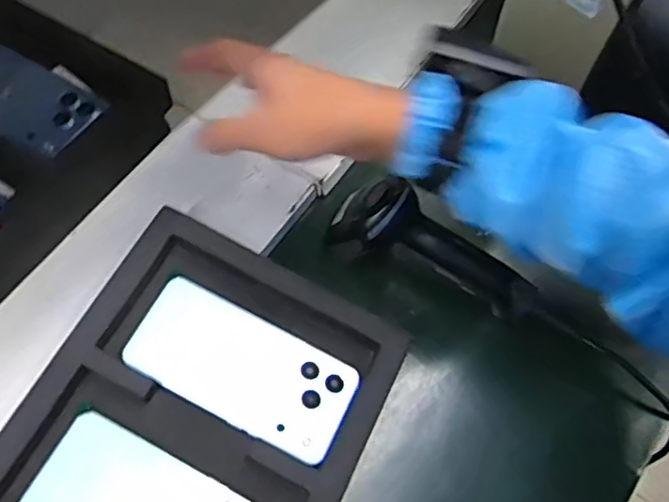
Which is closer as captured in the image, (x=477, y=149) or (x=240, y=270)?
(x=477, y=149)

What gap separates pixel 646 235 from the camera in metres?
0.347

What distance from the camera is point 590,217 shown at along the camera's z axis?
35.3cm

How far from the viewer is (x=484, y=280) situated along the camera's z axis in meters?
0.461

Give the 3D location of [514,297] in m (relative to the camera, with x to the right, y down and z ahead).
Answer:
(0.139, 0.036, 0.457)

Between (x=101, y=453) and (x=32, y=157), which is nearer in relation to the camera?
(x=101, y=453)

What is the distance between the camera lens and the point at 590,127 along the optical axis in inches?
13.99

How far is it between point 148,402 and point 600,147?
1.095 ft

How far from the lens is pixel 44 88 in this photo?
0.501 m

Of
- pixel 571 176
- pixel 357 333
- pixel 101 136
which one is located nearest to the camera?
pixel 571 176

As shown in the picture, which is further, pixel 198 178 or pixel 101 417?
pixel 198 178

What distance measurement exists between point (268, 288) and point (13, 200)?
0.691 feet

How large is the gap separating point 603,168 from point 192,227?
0.952ft

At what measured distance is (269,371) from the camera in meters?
0.434

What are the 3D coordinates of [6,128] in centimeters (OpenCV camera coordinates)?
(-27.3, -10.2, 47.9)

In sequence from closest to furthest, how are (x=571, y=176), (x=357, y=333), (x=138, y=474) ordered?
(x=571, y=176) → (x=138, y=474) → (x=357, y=333)

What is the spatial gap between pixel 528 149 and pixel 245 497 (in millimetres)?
286

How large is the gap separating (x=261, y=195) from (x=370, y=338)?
16.7cm

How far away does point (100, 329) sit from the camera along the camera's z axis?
0.408m

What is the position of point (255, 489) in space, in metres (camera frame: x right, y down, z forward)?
(-0.053, 0.160, 0.392)

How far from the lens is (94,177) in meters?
0.492

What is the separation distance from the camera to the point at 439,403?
45.1 centimetres

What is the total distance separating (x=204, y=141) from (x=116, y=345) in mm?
157
